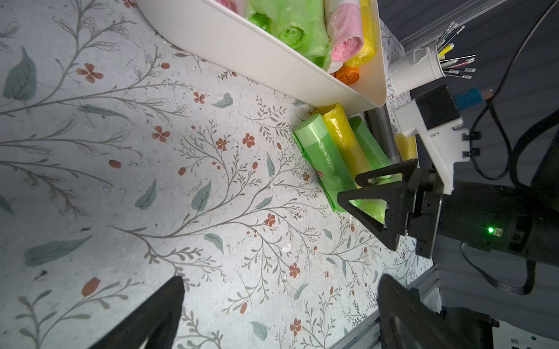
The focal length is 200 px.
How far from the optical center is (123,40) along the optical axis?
0.17 m

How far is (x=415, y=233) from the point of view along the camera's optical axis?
18.0 cm

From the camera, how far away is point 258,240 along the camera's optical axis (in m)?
0.23

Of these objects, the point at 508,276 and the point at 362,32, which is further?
the point at 508,276

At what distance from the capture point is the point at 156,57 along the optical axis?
184 millimetres

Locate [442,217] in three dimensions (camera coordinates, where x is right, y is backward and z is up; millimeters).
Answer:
(152, -182, -38)

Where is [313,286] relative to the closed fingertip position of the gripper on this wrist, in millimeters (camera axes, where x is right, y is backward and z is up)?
(49, -181, -98)

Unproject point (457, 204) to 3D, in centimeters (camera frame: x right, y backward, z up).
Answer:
(16.0, -17.5, -2.5)

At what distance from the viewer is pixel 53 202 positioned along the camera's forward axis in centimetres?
13.2

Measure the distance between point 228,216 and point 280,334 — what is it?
0.15 meters

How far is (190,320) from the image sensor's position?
6.90 inches

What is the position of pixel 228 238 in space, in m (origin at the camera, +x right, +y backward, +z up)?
(-0.053, -0.207, -0.064)

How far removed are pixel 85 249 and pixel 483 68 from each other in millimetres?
927

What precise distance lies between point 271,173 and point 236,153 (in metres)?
0.05

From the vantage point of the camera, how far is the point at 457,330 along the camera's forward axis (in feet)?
1.08

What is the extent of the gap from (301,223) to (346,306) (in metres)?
0.16

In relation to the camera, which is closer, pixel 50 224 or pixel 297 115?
pixel 50 224

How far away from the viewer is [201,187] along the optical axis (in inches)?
7.70

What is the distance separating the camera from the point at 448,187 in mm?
174

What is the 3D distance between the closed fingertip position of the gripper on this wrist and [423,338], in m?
0.06

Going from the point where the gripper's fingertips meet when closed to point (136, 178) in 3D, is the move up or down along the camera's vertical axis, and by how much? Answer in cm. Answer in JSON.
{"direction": "up", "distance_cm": 4.7}

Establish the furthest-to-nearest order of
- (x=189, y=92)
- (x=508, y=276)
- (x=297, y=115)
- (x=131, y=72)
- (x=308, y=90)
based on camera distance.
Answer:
(x=508, y=276), (x=297, y=115), (x=308, y=90), (x=189, y=92), (x=131, y=72)

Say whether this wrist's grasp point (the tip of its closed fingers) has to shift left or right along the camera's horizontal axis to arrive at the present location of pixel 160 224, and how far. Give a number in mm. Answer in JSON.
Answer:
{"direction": "left", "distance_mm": 103}

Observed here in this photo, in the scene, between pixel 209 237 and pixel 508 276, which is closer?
pixel 209 237

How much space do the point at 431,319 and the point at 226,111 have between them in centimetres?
22.4

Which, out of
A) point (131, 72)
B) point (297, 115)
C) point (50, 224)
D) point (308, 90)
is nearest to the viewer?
point (50, 224)

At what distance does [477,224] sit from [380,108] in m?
0.30
